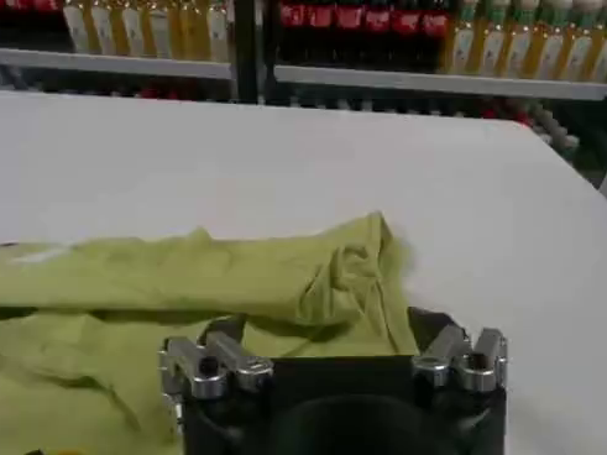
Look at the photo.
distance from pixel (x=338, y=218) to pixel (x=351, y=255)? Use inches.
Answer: It comes to 2.4 inches.
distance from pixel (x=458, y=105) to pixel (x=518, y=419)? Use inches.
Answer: It comes to 48.3 inches.
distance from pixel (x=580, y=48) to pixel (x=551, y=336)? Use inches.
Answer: It comes to 41.1 inches.
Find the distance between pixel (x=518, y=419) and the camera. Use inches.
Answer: 8.6 inches or so.
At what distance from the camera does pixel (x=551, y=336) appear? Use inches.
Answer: 10.6 inches.
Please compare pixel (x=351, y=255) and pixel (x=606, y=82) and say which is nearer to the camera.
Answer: That would be pixel (x=351, y=255).
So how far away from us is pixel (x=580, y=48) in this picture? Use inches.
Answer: 39.4 inches from the camera.
